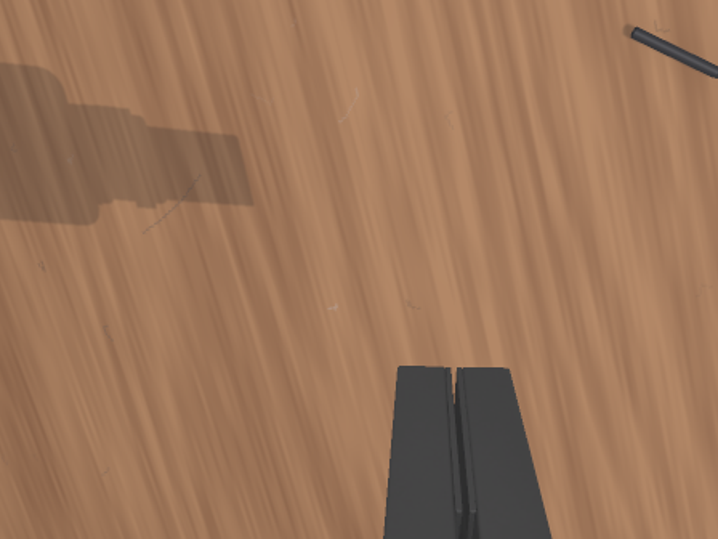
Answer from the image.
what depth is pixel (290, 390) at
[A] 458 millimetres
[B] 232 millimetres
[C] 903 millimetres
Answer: B
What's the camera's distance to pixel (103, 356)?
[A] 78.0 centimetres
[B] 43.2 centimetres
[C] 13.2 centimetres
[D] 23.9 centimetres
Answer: D
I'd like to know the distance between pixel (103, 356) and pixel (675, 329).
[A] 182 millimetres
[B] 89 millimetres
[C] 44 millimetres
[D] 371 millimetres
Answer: A
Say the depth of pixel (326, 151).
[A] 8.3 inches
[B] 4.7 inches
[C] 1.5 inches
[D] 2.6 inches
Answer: A
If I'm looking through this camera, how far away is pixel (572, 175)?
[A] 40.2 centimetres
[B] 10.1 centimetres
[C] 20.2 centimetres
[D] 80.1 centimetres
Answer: C
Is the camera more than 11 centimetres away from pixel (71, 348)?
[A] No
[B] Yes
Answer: B
